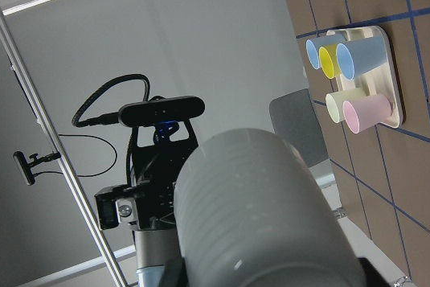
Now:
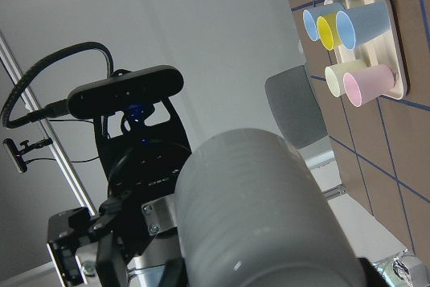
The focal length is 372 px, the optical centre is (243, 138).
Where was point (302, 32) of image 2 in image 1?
[305, 59]
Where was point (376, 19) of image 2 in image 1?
[374, 52]
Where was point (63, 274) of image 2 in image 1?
moved
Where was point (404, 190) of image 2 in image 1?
[401, 215]
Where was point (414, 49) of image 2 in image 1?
[409, 81]
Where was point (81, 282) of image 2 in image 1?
moved
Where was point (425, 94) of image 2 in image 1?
[420, 124]
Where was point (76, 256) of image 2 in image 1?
moved
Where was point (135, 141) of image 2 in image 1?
moved
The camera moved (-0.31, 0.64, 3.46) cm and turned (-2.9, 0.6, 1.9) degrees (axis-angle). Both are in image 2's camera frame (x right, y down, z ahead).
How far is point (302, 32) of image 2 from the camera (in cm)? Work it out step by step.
Match in image 1: (305, 59)
Lens distortion: small
Without the rotation = (305, 59) rotated by (2.9, -0.6, -1.9) degrees = (299, 37)
Disparity in y = 37 - 32 = 5 px, too small to triangulate
Depth ≈ 122.6 cm
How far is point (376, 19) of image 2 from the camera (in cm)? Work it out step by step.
Match in image 1: (374, 52)
Lens distortion: small
Without the rotation = (374, 52) rotated by (2.9, -0.6, -1.9) degrees = (368, 28)
Disparity in y = 28 - 19 = 9 px, too small to triangulate
Depth ≈ 67.5 cm
